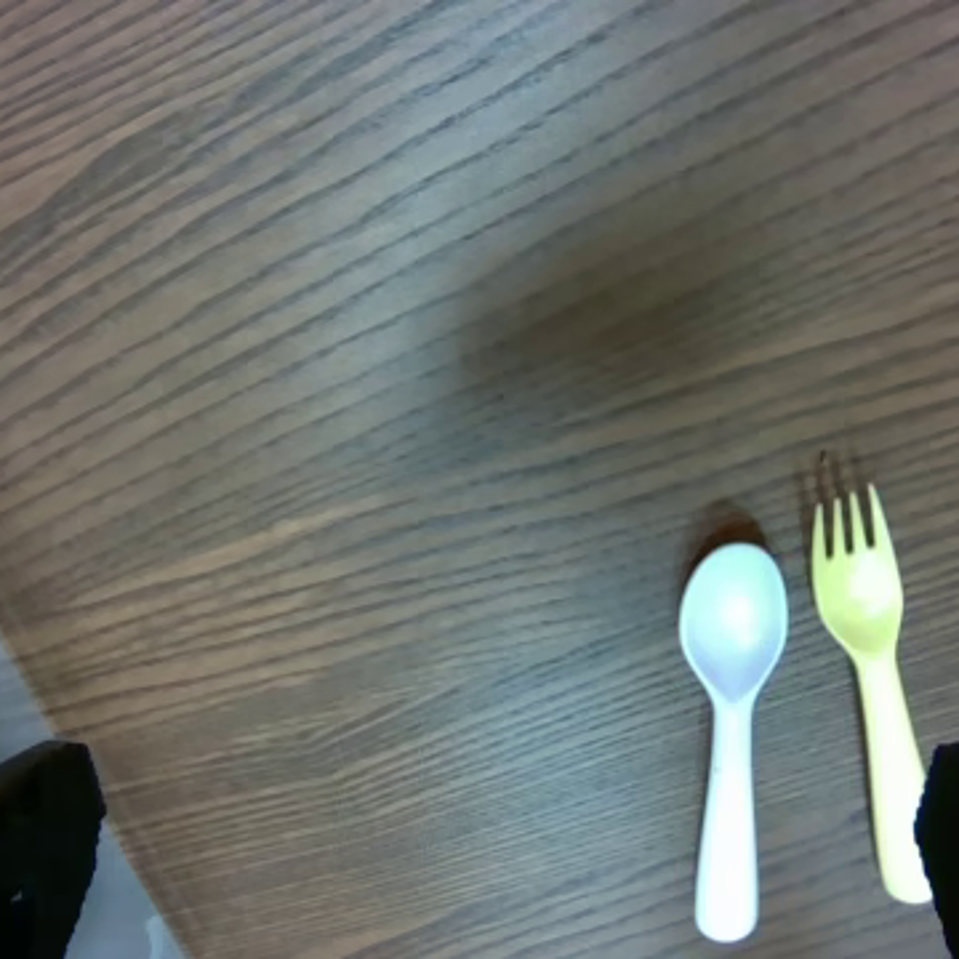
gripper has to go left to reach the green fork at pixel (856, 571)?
no

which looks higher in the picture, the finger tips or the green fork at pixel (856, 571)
the green fork at pixel (856, 571)

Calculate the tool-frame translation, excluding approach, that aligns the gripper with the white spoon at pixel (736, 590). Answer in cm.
right: 7.1 cm, down: 6.7 cm

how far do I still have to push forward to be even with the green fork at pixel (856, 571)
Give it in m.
0.151 m

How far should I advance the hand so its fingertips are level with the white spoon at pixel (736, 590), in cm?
14.9 cm

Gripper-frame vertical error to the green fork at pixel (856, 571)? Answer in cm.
down: 6.2 cm

